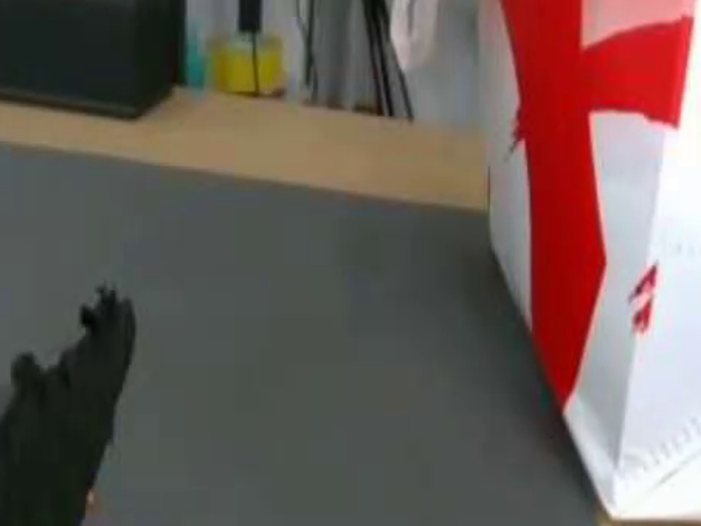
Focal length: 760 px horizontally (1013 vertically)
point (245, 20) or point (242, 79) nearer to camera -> point (242, 79)
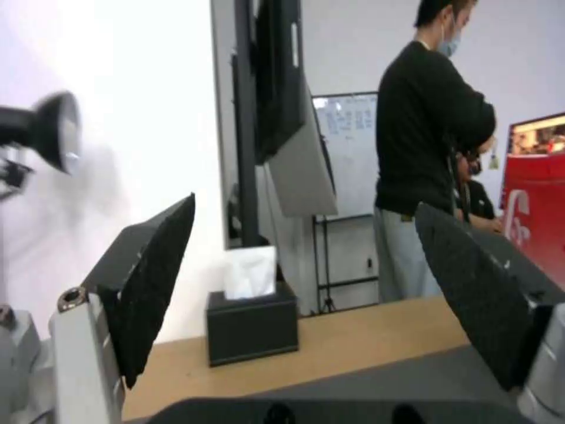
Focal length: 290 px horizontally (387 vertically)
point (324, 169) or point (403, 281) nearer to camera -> point (403, 281)
